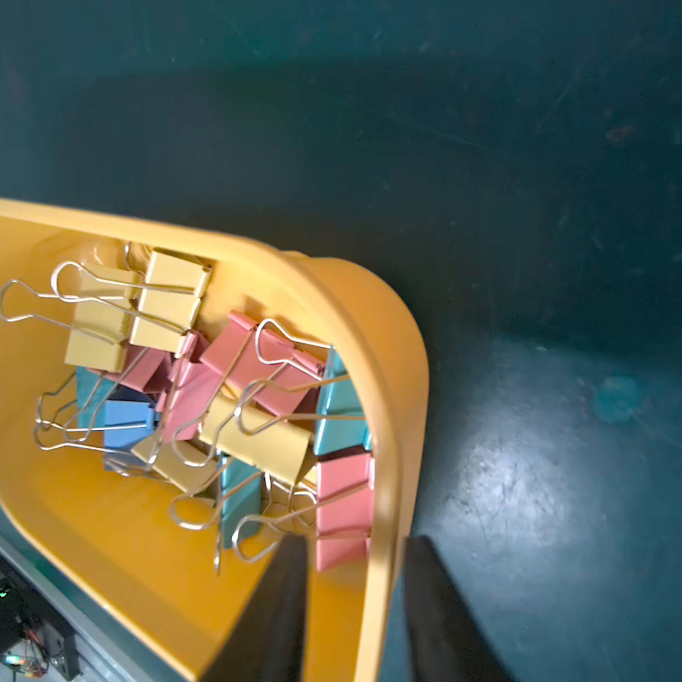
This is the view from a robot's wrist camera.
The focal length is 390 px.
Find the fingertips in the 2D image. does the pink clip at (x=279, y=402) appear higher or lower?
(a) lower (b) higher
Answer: (b)
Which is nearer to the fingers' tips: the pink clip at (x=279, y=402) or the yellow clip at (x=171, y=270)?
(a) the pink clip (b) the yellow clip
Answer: (a)
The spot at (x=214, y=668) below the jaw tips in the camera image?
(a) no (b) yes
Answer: (b)
